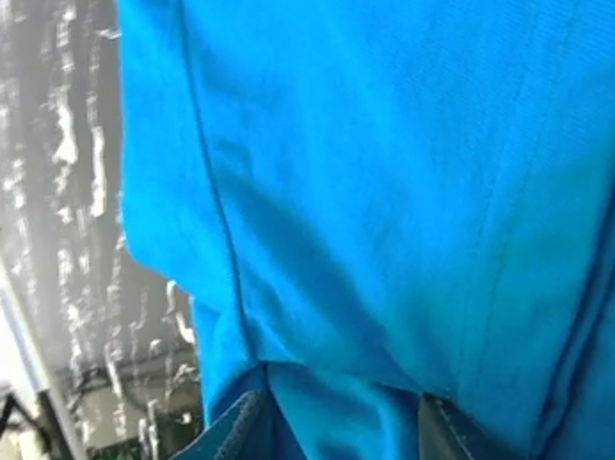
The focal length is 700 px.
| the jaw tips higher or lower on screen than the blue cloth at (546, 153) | lower |
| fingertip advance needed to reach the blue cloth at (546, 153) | 5 mm |
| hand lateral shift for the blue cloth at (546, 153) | right 31 mm |
